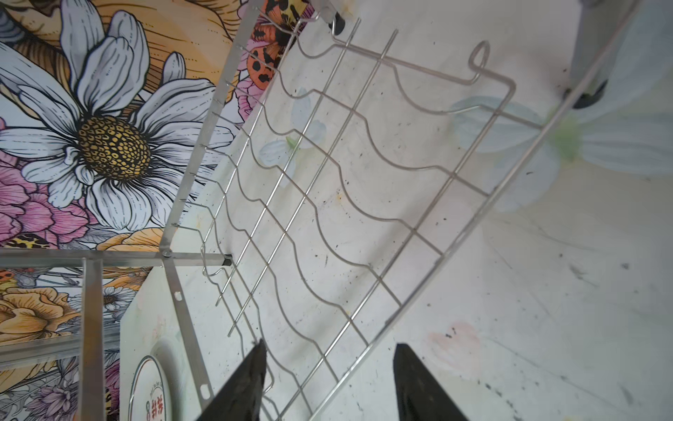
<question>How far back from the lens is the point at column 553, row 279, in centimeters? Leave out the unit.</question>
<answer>13.0</answer>
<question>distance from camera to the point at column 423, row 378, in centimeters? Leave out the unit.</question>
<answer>7.1</answer>
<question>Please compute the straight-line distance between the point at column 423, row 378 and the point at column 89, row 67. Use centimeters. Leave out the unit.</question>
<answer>40.4</answer>
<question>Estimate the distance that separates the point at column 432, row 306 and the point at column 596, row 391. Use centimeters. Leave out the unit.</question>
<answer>8.2</answer>
